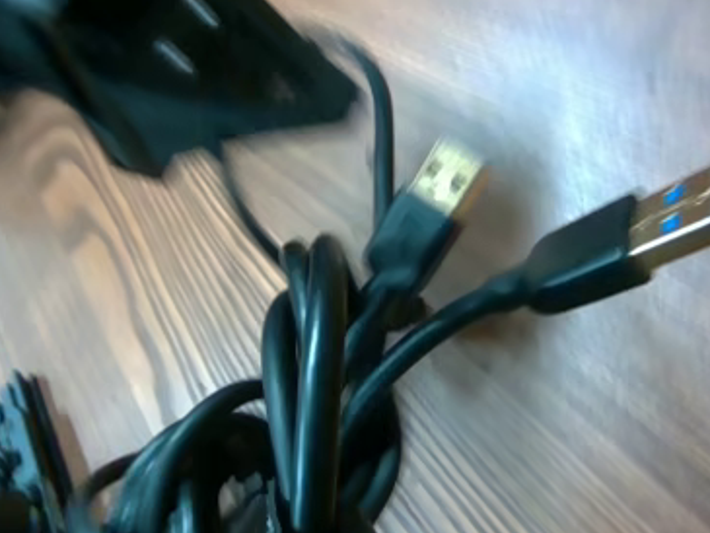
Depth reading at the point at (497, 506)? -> The distance between the lens and the point at (497, 506) is 0.253m.
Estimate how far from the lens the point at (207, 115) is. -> The depth at the point at (207, 115) is 0.216m.
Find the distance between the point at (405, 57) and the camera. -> From the lens, the point at (405, 57) is about 0.374m away.
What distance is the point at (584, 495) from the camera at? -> From the lens, the point at (584, 495) is about 0.236m away.
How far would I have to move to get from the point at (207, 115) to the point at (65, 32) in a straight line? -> The distance separating the point at (207, 115) and the point at (65, 32) is roughly 0.050m.
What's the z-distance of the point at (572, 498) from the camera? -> From where the picture was taken, the point at (572, 498) is about 0.238m away.
